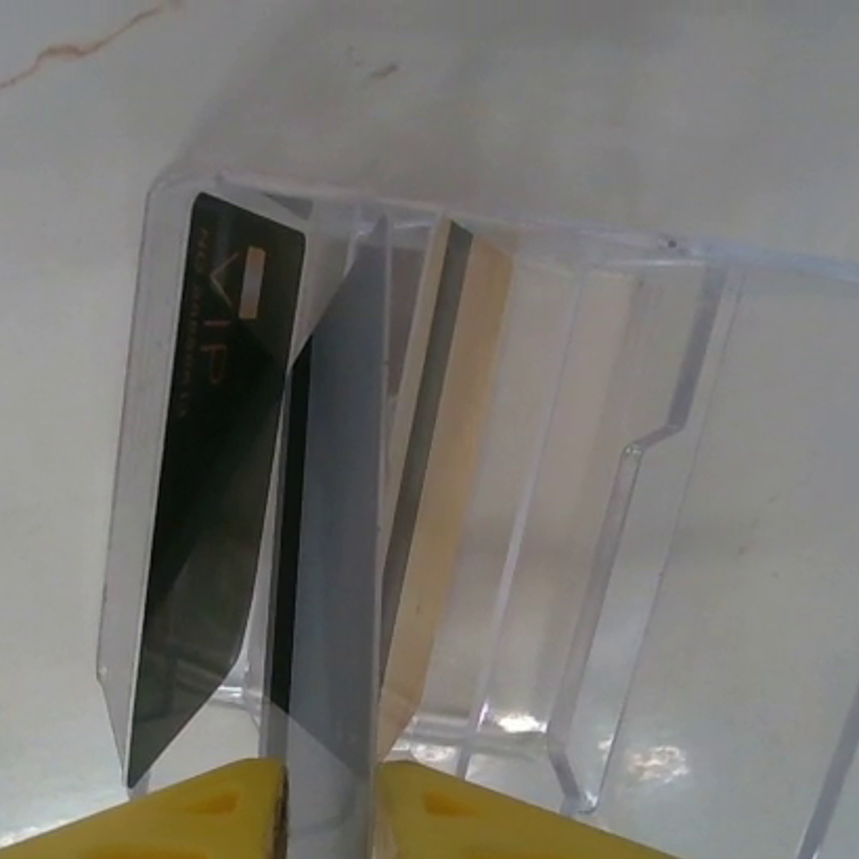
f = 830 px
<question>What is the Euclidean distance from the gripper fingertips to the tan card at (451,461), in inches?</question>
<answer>3.5 inches</answer>
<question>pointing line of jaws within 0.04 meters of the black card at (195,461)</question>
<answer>yep</answer>
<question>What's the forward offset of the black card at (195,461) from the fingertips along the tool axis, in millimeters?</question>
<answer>51 millimeters</answer>
